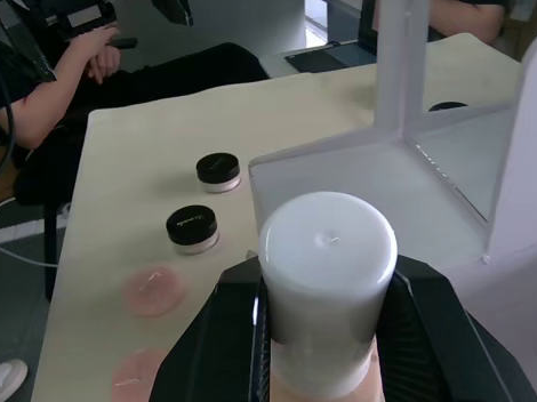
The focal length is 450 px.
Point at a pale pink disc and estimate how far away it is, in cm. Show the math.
Location: (155, 289)
Edge pixels: (128, 304), (179, 279)
Span in pixels = sqrt((179 - 128)^2 + (304 - 279)^2) = 57 px
Actual span ≈ 5.2 cm
Depth = focal length * actual span / span in pixels = 450 * 5.2 / 57 = 41.1 cm
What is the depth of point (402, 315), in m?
0.08
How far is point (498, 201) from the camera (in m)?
0.22
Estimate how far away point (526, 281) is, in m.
0.27
